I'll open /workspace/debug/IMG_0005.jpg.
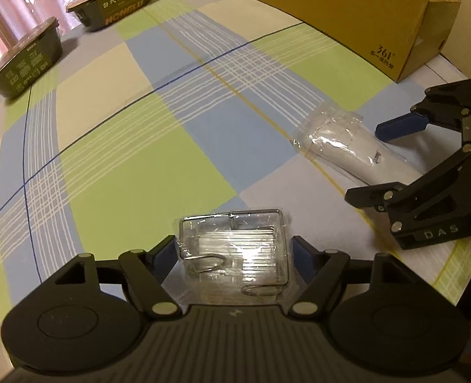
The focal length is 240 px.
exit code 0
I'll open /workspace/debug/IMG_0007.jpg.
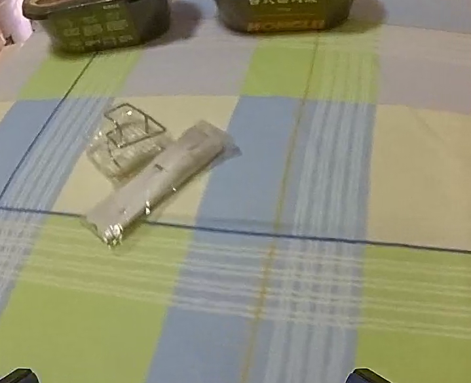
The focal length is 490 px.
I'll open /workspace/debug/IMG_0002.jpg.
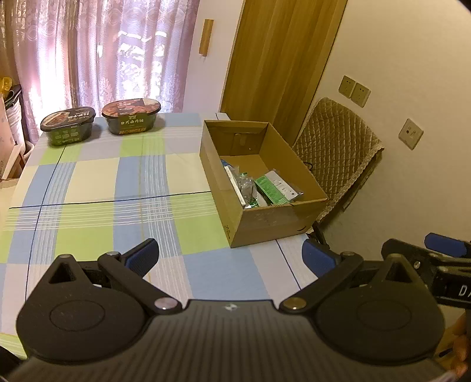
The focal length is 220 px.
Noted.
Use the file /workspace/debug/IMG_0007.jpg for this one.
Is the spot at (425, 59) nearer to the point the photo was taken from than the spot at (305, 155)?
No.
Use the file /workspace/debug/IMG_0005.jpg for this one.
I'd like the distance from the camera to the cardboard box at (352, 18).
Close to 22.0 cm.
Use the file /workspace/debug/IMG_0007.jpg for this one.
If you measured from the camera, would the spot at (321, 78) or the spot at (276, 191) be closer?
The spot at (276, 191).
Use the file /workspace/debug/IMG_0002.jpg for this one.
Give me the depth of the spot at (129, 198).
Depth: 50.4 cm.
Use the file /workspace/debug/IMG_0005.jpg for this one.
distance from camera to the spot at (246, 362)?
Its depth is about 4.3 cm.
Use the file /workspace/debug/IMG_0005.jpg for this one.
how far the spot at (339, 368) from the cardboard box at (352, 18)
The distance is about 34.1 cm.
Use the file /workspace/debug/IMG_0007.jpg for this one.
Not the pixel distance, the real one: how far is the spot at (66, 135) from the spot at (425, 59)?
approx 41.9 cm
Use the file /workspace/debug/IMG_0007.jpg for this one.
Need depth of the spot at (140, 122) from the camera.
Roughly 48.0 cm from the viewpoint.
